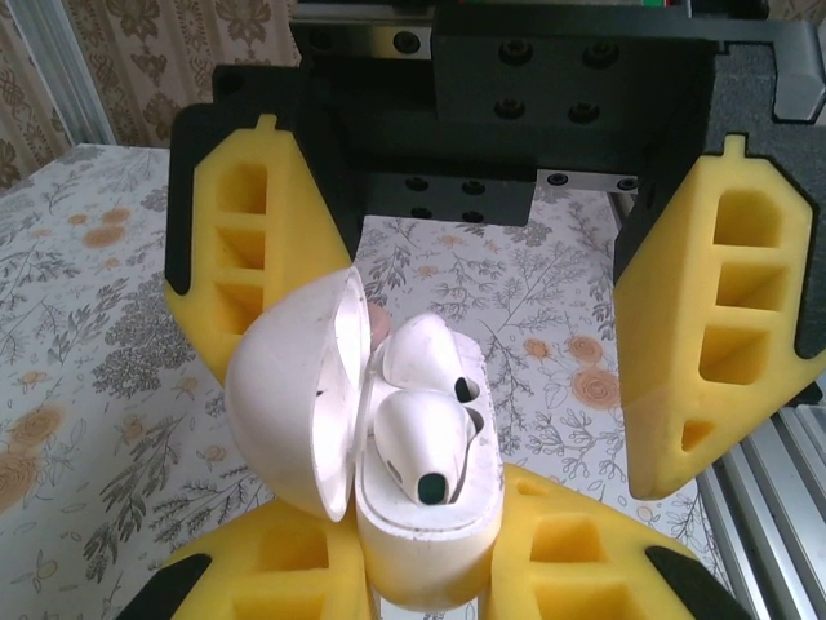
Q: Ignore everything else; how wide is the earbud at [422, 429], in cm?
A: 1.3 cm
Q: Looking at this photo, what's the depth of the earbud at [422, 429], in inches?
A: 2.5 in
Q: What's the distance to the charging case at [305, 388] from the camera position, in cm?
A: 6.0 cm
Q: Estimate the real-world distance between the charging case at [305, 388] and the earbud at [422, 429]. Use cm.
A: 1.6 cm
